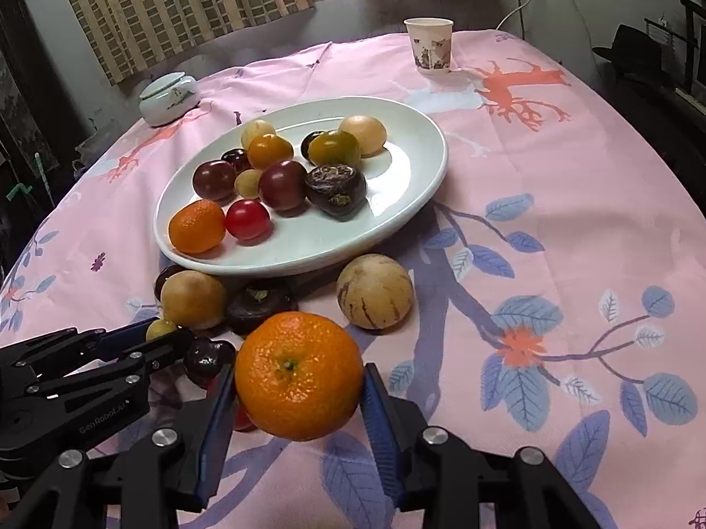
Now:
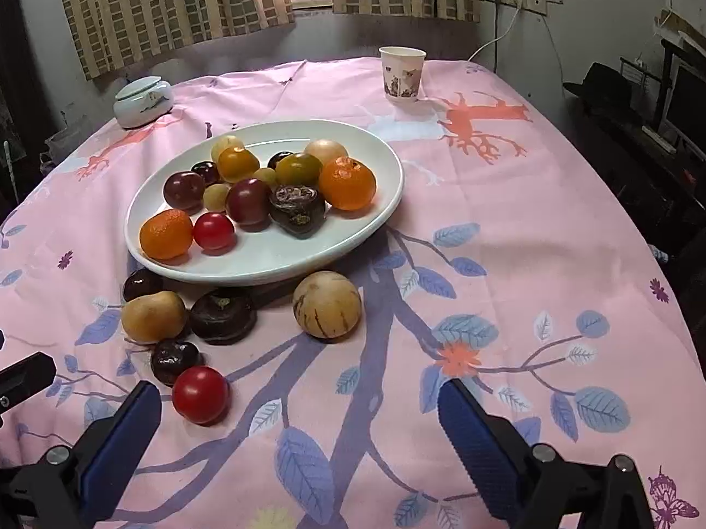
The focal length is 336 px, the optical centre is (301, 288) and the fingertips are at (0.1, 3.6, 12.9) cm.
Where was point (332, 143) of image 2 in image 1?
[368, 118]
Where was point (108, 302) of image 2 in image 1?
[142, 302]
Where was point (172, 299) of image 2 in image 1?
[206, 295]
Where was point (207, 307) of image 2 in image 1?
[243, 302]
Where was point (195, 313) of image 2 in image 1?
[231, 309]
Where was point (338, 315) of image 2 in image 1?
[388, 303]
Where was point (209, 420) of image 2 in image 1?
[248, 426]
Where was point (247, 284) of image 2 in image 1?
[286, 273]
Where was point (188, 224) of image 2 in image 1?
[219, 214]
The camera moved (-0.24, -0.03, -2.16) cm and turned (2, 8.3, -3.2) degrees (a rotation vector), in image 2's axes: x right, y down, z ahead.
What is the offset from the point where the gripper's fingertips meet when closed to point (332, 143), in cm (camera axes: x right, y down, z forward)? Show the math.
In image 1: (368, 118)
Lens distortion: too large to triangulate
Estimated depth ≈ 30.5 cm
Right of the camera ≈ 3.1 cm
Down from the camera ≈ -14.2 cm
Offset = (right, down, depth) − fingertips = (3.1, -14.2, 30.5) − (0.1, 3.6, 12.9) = (3.0, -17.8, 17.6) cm
Is that point where the fingertips would close? no
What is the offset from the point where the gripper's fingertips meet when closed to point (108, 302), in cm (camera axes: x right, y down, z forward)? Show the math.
In image 1: (142, 302)
Lens distortion: too large to triangulate
Estimated depth ≈ 26.0 cm
Right of the camera ≈ -16.9 cm
Down from the camera ≈ 1.2 cm
Offset = (right, down, depth) − fingertips = (-16.9, 1.2, 26.0) − (0.1, 3.6, 12.9) = (-17.0, -2.4, 13.1) cm
Is that point where the fingertips would close? no
